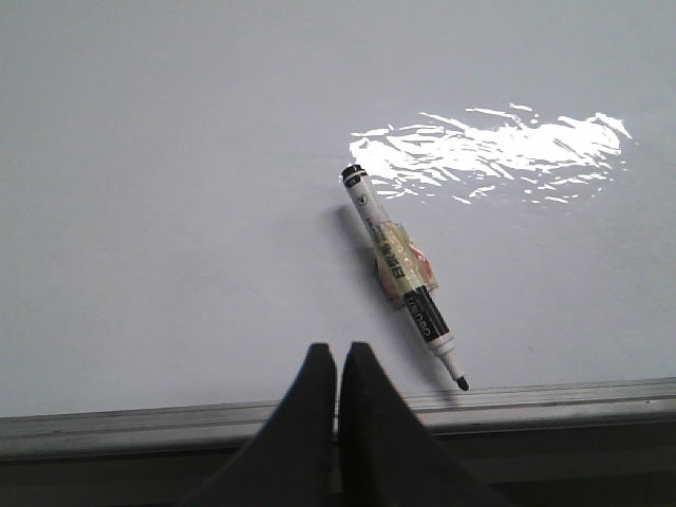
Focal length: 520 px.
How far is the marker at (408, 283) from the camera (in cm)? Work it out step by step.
Actual span ≈ 13.4 cm
Edge pixels: (350, 166), (461, 389)
Span in the image = sqrt((461 - 350)^2 + (389 - 166)^2) = 249 px
Depth = focal length * actual span / span in the image = 520 * 13.4 / 249 = 28.0 cm
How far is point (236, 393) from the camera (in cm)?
27.9
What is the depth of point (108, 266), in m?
0.301
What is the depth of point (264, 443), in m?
0.074
